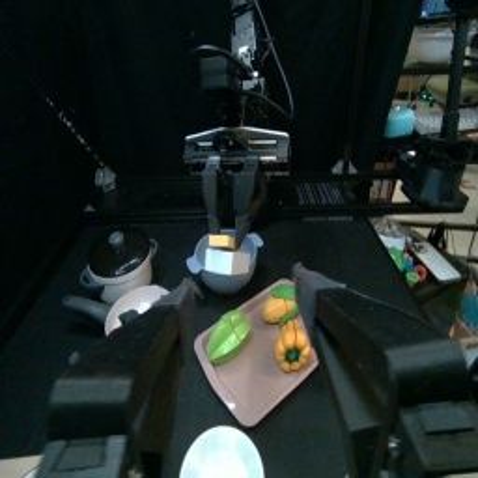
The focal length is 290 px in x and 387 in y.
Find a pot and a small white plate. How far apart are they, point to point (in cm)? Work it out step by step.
Pot: pixel (120, 262), depth ≈ 52.6 cm
Small white plate: pixel (221, 452), depth ≈ 35.8 cm
Gap in the image plane ≈ 25.5 cm
Depth gap = 52.6 - 35.8 = 16.8 cm
Straight-line distance = sqrt(gap in the image plane^2 + depth gap^2) = sqrt(25.5^2 + 16.8^2) = 30.5 cm
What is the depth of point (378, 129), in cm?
79.6
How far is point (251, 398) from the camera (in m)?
0.41
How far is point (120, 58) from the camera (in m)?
0.76
